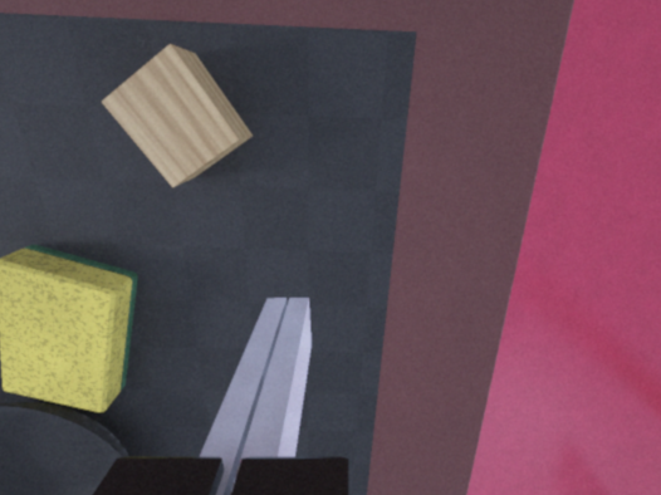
Q: In the image from the wrist camera, what shift lines the gripper up on the block seen at (x=177, y=114)? No need to be exact.
A: 0.07 meters left and 0.06 meters up
Q: From the fingertips, how would one move along the gripper's axes to arrive at the sponge seen at (x=64, y=327)? No need to be exact.
A: 0.16 meters left, 0.07 meters down and 0.09 meters forward
Q: From the jaws, how far left or right is the bowl seen at (x=27, y=462)? No need to be exact.
A: 0.26 meters left
Q: How far must I push the gripper forward so the fingertips line up with the bowl seen at (x=27, y=462)? No need to be exact.
A: 0.12 meters
Q: The spot at (x=383, y=449): lateral and vertical shift needed to align the TCP? No need to be exact.
A: 0.05 meters right and 0.22 meters down
Q: Estimate how much forward motion is left before the fingertips draw level with the block seen at (x=177, y=114). No need to be exact.
A: 0.09 meters
